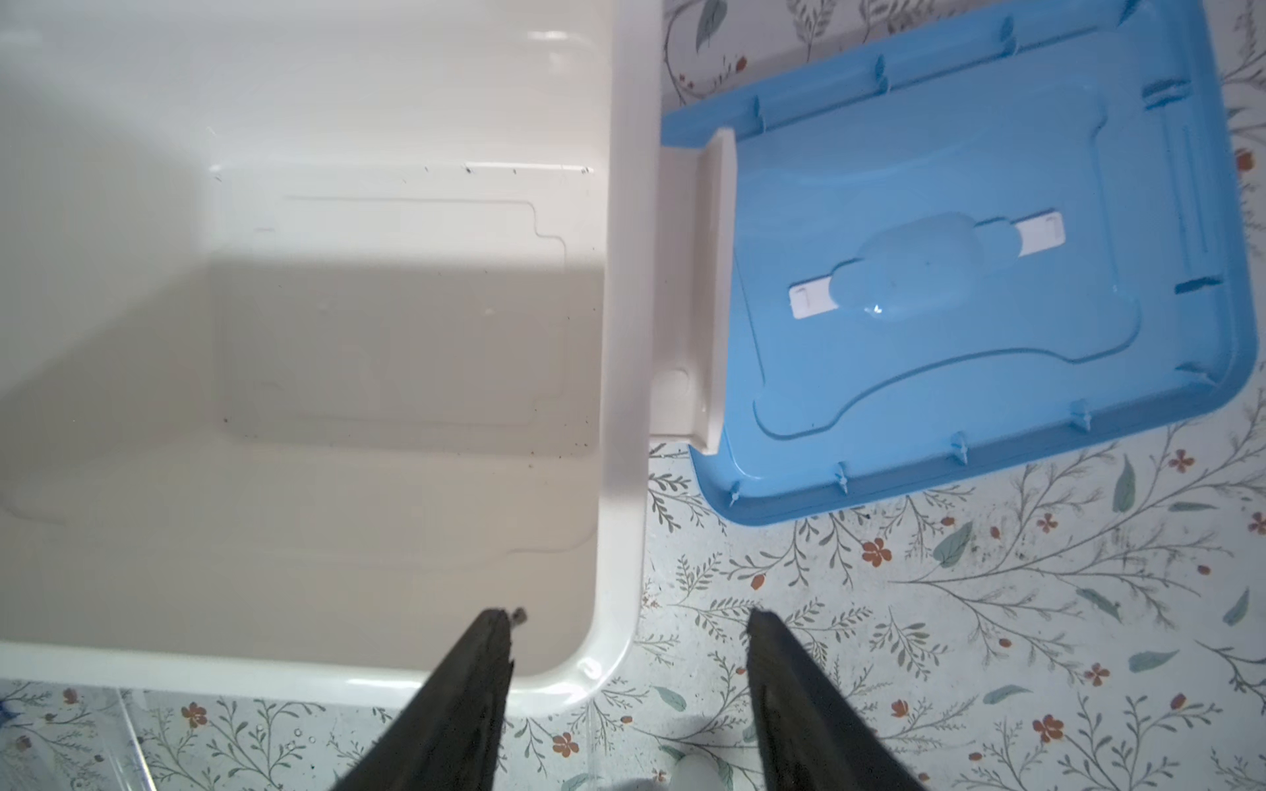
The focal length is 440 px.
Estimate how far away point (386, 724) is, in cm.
32.2
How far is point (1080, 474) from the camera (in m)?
0.285
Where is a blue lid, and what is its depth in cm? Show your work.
Position in the image: (991, 303)
Edges: (901, 35), (1002, 466)
Size in the image = sqrt((1002 - 901)^2 + (466 - 35)^2) = 443 px
Actual size ≈ 25.1 cm
Depth = focal length * actual size / size in the image = 440 * 25.1 / 443 = 24.9 cm
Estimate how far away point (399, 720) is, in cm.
6.5
